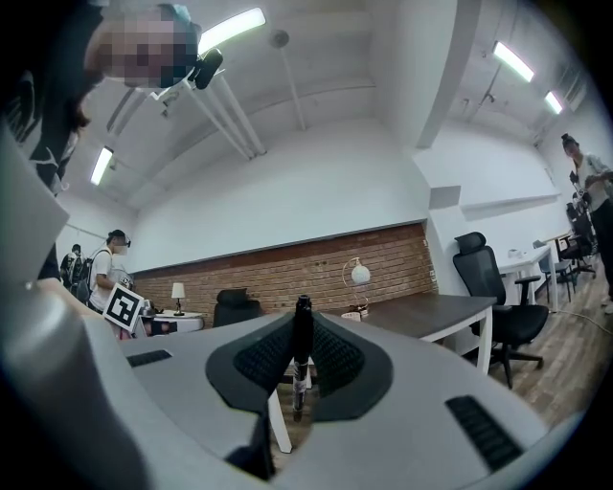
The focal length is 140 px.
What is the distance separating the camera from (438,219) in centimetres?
106.3

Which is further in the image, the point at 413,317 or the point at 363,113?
the point at 363,113

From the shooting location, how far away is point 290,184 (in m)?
1.56

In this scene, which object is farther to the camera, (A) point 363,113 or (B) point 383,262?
(A) point 363,113

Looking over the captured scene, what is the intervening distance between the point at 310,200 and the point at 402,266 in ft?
3.67

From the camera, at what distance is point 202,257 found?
1549mm

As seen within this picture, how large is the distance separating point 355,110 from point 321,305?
259.4cm

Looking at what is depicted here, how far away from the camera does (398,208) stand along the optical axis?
1.24 metres

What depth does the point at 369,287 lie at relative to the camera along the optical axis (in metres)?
1.23

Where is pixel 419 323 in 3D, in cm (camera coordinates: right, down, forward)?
(50.5, 36.9, 49.8)

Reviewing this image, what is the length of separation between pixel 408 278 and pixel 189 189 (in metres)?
3.37

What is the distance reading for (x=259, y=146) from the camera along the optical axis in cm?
173.7

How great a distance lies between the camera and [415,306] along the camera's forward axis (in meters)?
0.75

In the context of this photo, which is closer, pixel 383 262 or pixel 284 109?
pixel 383 262

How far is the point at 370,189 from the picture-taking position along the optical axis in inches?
53.03

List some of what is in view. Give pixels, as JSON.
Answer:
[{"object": "marker", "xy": [302, 382]}]

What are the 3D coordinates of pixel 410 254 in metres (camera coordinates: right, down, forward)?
(1.012, 0.120, 1.225)

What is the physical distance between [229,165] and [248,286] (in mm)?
1837
